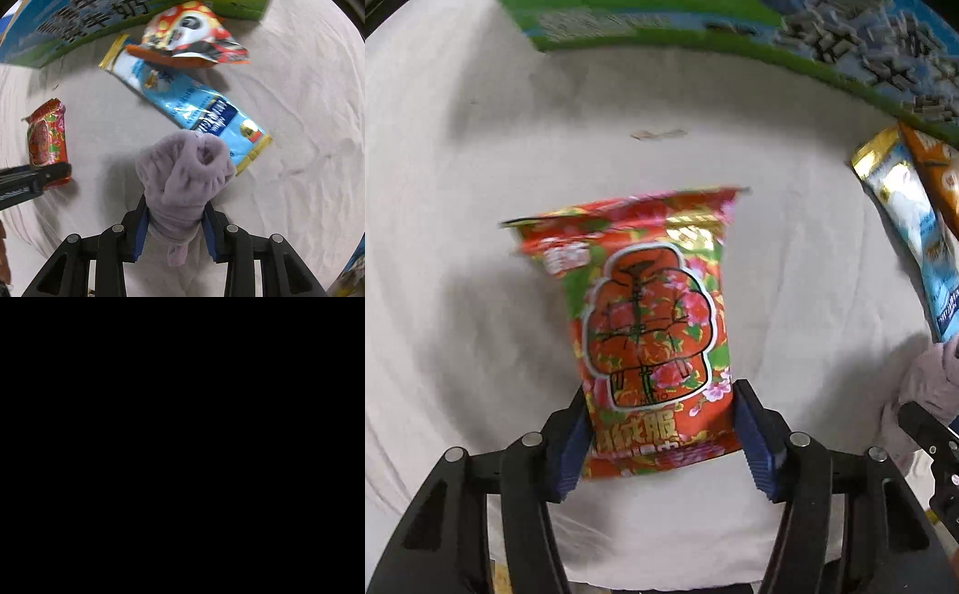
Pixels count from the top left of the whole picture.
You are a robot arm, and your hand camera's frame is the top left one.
### I want to know how far the blue sachet located at (x=183, y=99) is from the camera. [inches] Number only.
4.6

### Give the 3D distance separating the spot at pixel (x=215, y=81) and the spot at pixel (x=70, y=159). [inches] Number only.
6.5

### How far away from the viewer does the spot at pixel (x=258, y=92) sit? [inches] Number only.
4.1

